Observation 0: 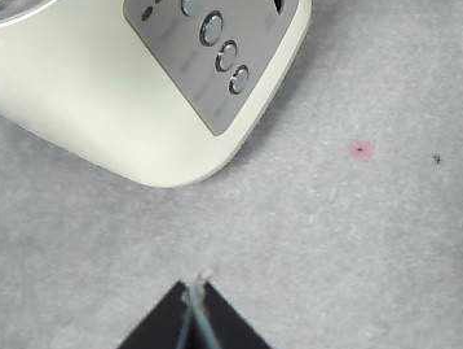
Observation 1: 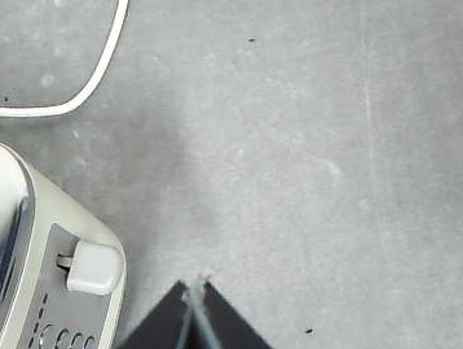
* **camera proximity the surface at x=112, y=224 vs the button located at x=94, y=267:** the button located at x=94, y=267
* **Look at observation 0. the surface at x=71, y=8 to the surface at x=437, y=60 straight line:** 8 inches
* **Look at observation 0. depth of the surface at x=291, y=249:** 12 inches
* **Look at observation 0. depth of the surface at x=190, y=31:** 9 inches
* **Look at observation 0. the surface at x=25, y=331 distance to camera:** 13 inches
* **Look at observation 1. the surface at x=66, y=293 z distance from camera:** 13 inches
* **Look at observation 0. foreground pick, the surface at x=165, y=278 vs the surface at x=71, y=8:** the surface at x=71, y=8
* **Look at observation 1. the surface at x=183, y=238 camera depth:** 18 inches
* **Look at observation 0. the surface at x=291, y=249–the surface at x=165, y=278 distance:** 3 inches
